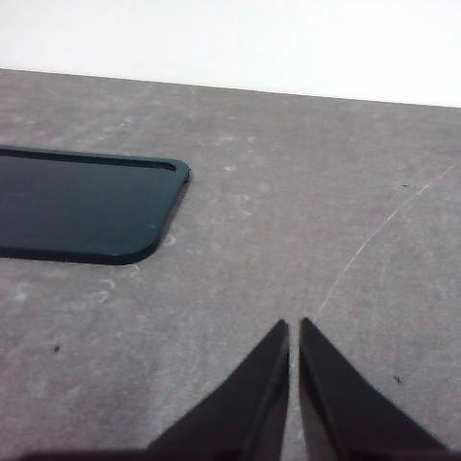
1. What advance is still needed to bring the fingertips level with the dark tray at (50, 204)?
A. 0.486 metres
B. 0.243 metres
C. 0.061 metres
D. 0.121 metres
B
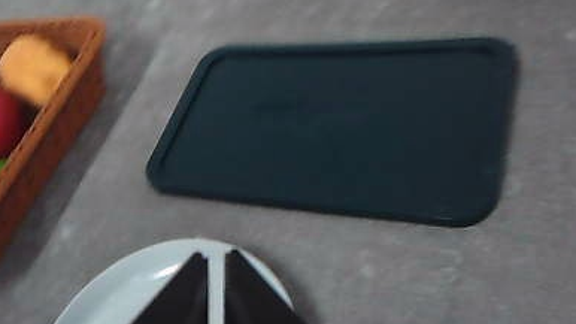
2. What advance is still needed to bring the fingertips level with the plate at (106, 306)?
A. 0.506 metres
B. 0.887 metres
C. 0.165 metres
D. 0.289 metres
D
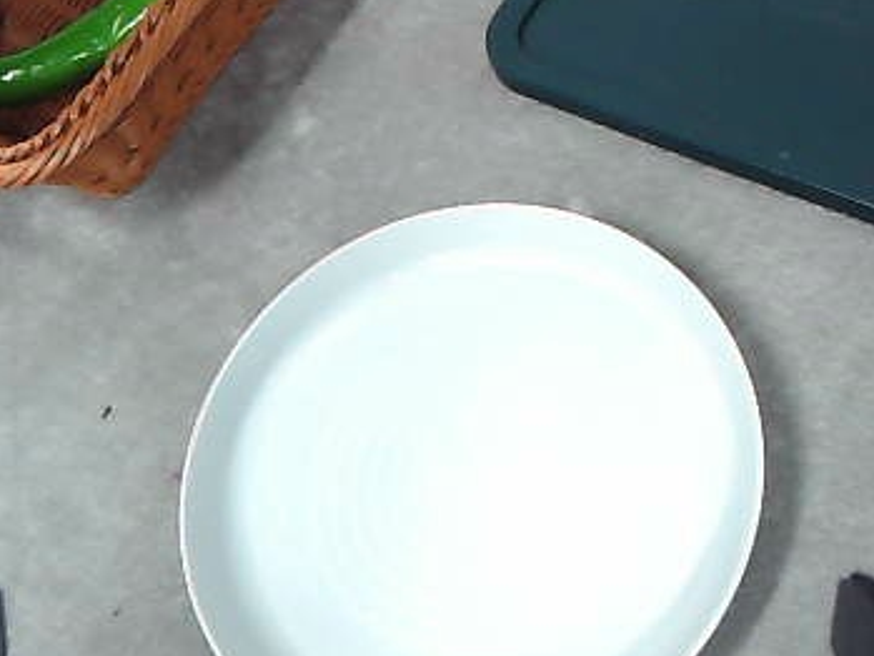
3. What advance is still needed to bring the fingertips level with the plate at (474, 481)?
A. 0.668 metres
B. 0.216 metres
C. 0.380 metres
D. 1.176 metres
B
